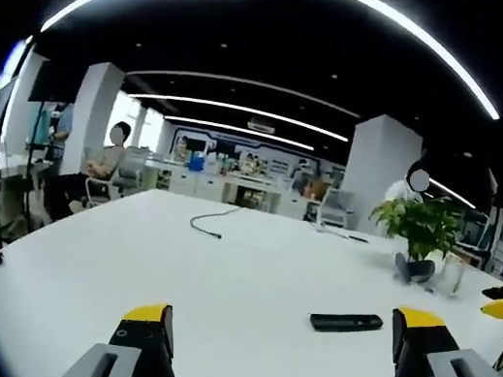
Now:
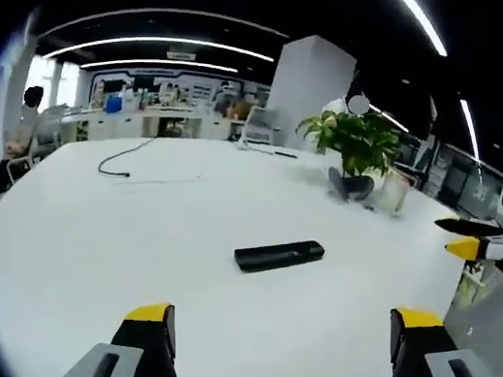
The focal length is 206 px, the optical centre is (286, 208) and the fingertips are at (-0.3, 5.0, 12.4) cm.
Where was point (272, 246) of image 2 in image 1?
[341, 315]
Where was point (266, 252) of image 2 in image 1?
[335, 319]
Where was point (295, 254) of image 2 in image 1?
[359, 323]
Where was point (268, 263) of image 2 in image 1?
[337, 328]
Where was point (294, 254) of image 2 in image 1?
[358, 323]
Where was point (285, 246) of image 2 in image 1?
[351, 316]
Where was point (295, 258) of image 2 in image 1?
[358, 326]
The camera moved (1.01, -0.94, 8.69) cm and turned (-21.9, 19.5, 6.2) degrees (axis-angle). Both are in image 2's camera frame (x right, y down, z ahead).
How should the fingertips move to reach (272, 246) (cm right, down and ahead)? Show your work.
Same point in image 1: (341, 315)
Lens distortion: too large to triangulate
Depth by eye ≈ 32.2 cm
Right of the camera = (x − centre x) × depth ÷ focal length = (272 − 286) × 32.2 ÷ 206 = -2.2 cm
Down from the camera = (y − centre y) × depth ÷ focal length = (246 − 208) × 32.2 ÷ 206 = 5.9 cm
From the fingertips = (right, down, depth) − fingertips = (-2.2, 5.9, 32.2) − (-0.3, 5.0, 12.4) = (-1.9, 0.9, 19.8) cm
Would the fingertips close on that exact spot? no
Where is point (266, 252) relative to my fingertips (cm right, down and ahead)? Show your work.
Same point in image 1: (335, 319)
Lens distortion: too large to triangulate
Depth by eye ≈ 30.2 cm
Right of the camera ≈ -3.0 cm
Down from the camera ≈ 6.6 cm
From the fingertips = (right, down, depth) − fingertips = (-3.0, 6.6, 30.2) − (-0.3, 5.0, 12.4) = (-2.7, 1.6, 17.8) cm
Would the fingertips close on that exact spot? no
